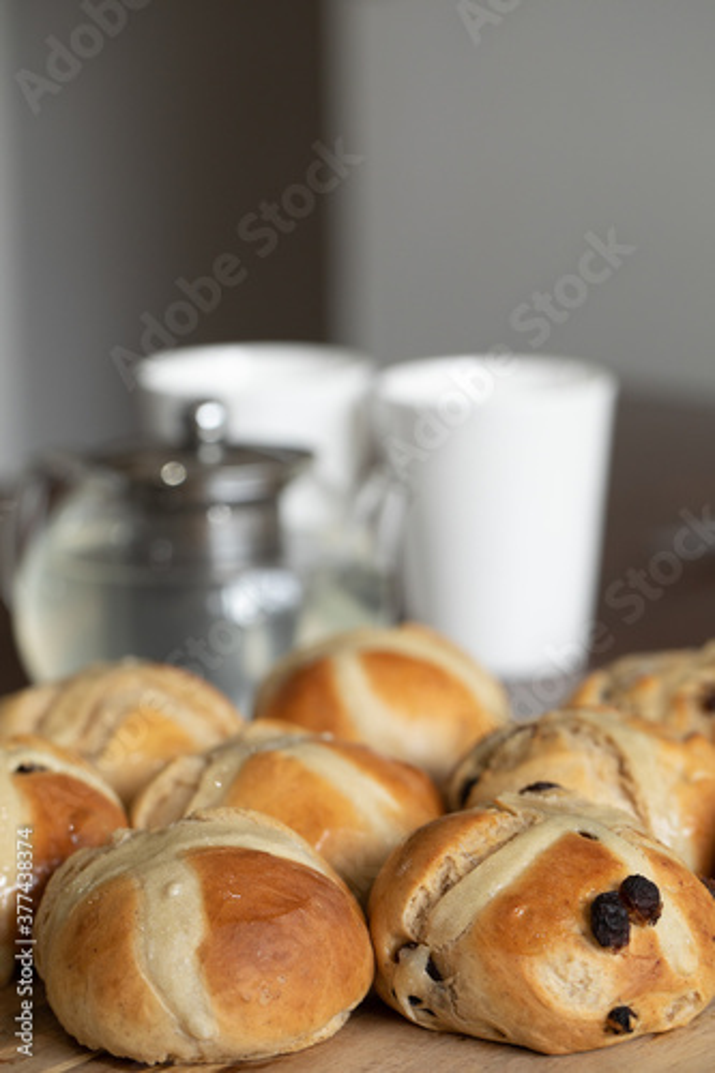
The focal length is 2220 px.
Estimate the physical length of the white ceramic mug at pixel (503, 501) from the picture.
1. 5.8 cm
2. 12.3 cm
2
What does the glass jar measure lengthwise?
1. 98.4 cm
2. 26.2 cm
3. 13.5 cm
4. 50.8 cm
3
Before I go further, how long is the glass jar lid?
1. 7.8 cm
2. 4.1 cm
1
